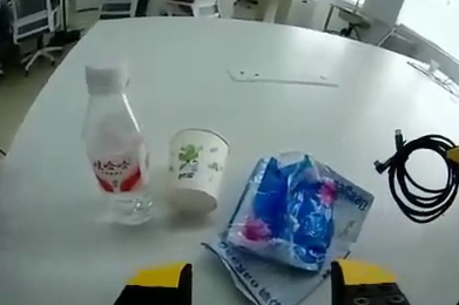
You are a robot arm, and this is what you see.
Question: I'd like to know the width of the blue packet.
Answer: My estimate is 112 millimeters.

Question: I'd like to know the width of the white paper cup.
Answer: My estimate is 56 millimeters.

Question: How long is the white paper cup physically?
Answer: Best guess, 93 millimeters.

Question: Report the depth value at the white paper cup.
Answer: About 255 millimeters.

